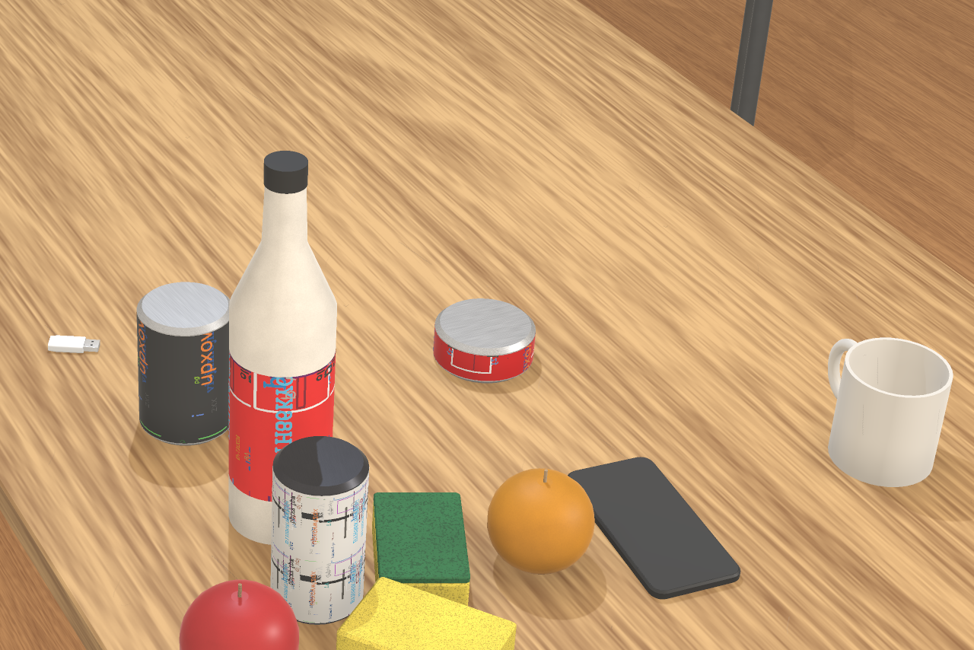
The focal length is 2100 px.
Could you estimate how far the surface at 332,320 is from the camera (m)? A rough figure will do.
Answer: 1.5
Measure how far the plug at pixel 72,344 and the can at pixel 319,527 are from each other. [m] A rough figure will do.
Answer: 0.4
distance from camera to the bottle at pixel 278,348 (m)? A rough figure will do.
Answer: 1.5
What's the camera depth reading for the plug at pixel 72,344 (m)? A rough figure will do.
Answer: 1.7
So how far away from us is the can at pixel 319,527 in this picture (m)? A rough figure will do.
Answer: 1.4
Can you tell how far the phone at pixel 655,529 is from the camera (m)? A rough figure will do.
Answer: 1.6
